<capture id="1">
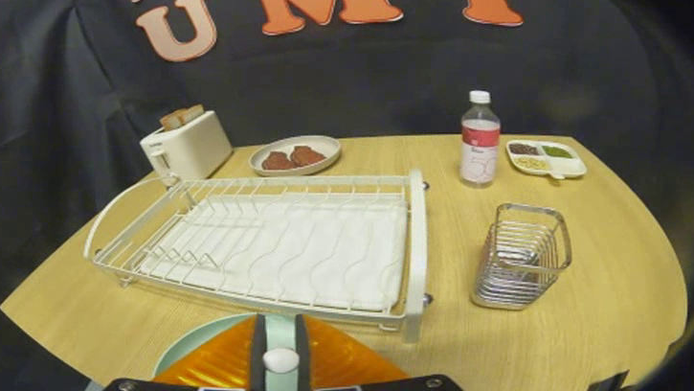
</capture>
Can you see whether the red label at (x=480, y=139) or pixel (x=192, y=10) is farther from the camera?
Pixel (x=192, y=10)
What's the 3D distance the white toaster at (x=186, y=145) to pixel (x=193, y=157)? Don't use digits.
Four centimetres
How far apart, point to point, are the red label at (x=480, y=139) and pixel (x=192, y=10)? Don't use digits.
Seventy-eight centimetres
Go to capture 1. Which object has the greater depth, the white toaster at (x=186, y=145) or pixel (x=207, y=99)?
Pixel (x=207, y=99)
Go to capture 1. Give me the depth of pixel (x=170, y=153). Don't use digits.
Sixty-five centimetres
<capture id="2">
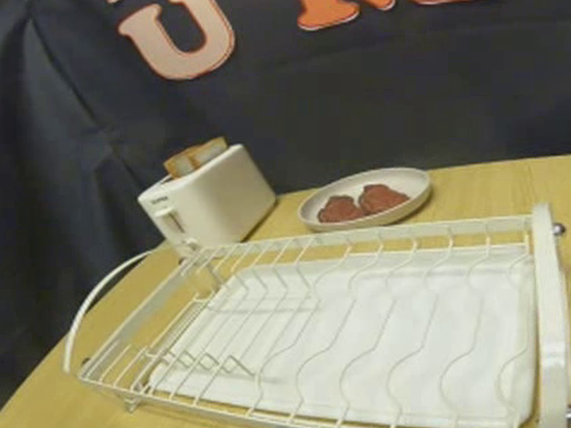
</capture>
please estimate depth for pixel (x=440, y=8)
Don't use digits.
Sixty-three centimetres
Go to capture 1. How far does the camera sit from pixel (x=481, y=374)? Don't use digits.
Twenty-five centimetres
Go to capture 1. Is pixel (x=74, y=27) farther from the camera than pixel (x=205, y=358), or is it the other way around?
Pixel (x=74, y=27)
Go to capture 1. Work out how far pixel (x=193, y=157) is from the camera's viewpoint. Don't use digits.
Sixty-seven centimetres
